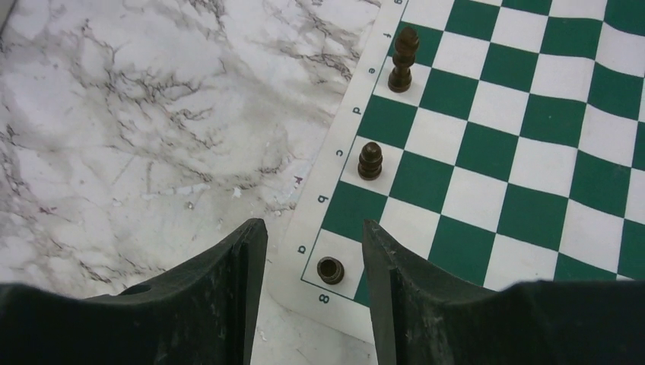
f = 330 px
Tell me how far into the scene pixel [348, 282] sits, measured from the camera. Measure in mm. 218
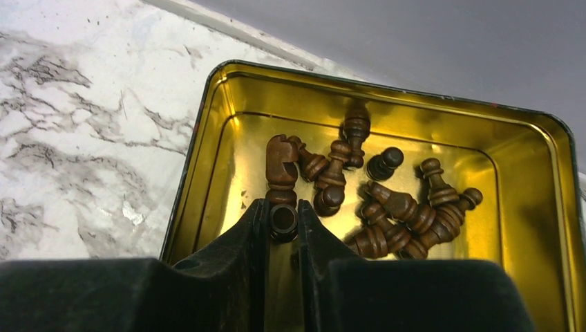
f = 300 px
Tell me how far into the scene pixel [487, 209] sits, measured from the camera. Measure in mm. 176
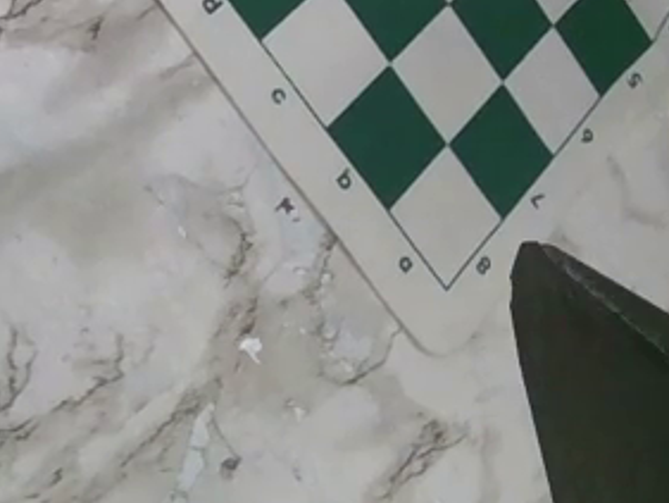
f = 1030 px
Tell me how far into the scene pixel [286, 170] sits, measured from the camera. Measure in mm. 340
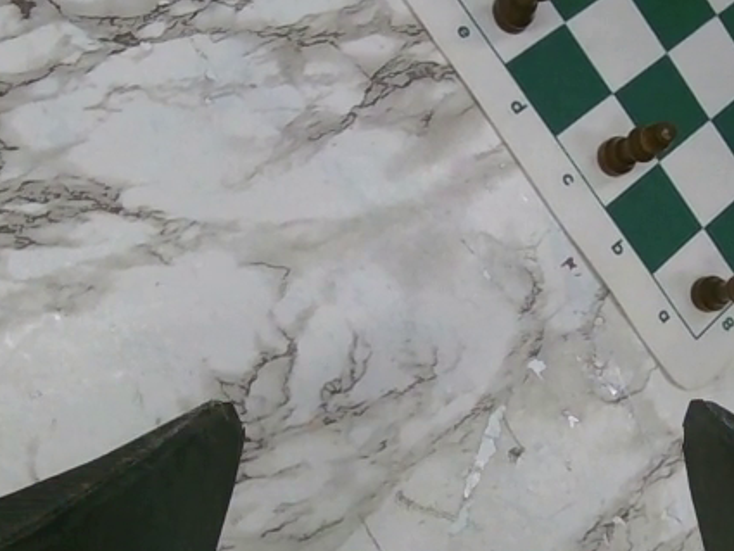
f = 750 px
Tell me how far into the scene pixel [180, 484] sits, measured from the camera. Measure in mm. 125
